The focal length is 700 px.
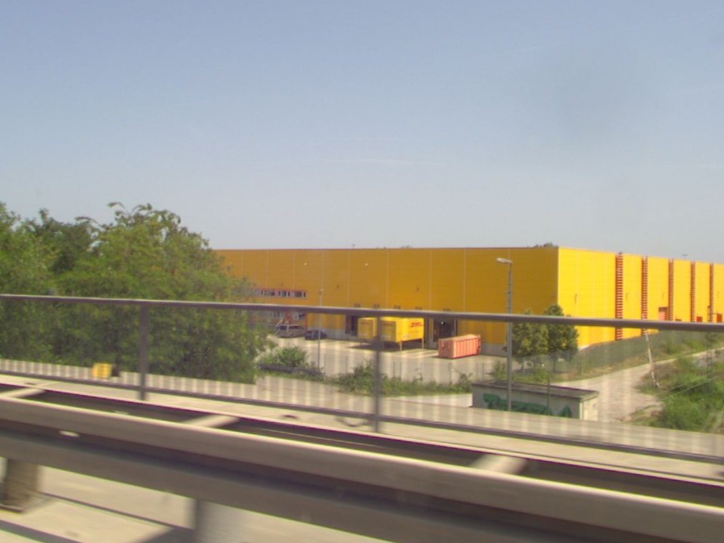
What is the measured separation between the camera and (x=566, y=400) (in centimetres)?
4233

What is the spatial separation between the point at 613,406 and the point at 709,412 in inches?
257

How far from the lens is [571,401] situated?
138ft

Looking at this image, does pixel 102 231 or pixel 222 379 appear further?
pixel 102 231

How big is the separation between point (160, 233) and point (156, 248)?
293 cm

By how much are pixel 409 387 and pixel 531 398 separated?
1627cm

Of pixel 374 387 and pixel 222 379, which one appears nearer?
pixel 222 379

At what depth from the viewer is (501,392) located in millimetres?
44492

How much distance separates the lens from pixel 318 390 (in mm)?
58402

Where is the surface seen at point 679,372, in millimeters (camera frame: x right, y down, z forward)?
(31265, 9598, 75609)

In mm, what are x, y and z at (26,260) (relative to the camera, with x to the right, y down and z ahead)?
(-10623, -316, 21108)

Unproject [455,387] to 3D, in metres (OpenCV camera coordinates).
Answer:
(7.34, 9.12, 59.49)

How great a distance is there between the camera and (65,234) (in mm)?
31987

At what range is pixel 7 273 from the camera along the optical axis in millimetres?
22601

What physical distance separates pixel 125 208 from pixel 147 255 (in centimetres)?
809

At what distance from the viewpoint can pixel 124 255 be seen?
29645 mm

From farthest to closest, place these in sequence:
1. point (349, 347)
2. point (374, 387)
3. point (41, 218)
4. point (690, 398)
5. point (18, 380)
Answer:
1. point (690, 398)
2. point (374, 387)
3. point (41, 218)
4. point (18, 380)
5. point (349, 347)

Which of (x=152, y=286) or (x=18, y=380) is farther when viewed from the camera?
(x=152, y=286)

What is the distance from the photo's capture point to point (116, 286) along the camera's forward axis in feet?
93.8

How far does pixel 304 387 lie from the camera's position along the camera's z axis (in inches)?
2336

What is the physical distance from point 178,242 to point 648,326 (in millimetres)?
32691

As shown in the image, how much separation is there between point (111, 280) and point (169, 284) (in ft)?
9.31

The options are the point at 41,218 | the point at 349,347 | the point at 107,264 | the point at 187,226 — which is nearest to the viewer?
the point at 349,347
